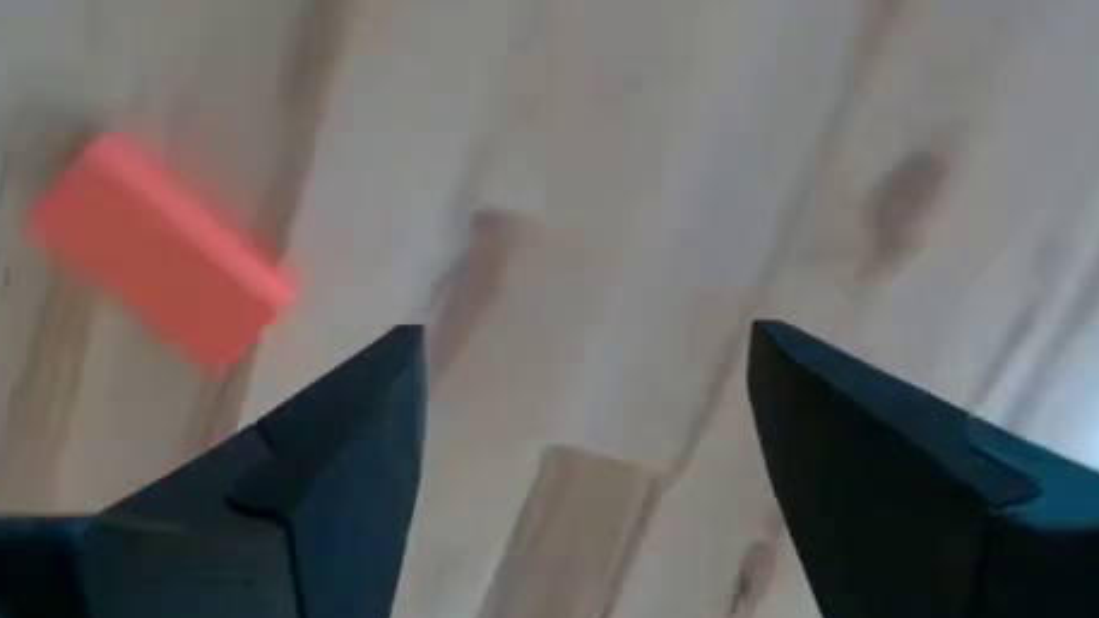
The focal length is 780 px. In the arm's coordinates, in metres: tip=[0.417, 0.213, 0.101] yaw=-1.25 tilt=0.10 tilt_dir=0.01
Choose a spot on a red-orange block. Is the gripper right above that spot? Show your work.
Red-orange block: at (126, 227)
Spot straight below the gripper: (551, 188)
Error right in the image ≈ -0.104 m
Error up in the image ≈ -0.005 m
Image right, in the arm's axes = (cos(yaw), sin(yaw)) = (cos(-1.25), sin(-1.25)) = (0.315, -0.949)
Image up, in the arm's axes = (-sin(yaw), cos(yaw)) = (0.949, 0.315)
Move = error right × image right + error up × image up = -0.104 × (0.315, -0.949) + (-0.005) × (0.949, 0.315) = (-0.038, 0.097) m
Goal = tip + move = (0.417, 0.213) + (-0.038, 0.097) = (0.379, 0.310) m
Length of the move = √((-0.038)² + 0.097²) = 0.104 m
Lined up (within 0.02 m)? 0.104 ≥ 0.02, so no
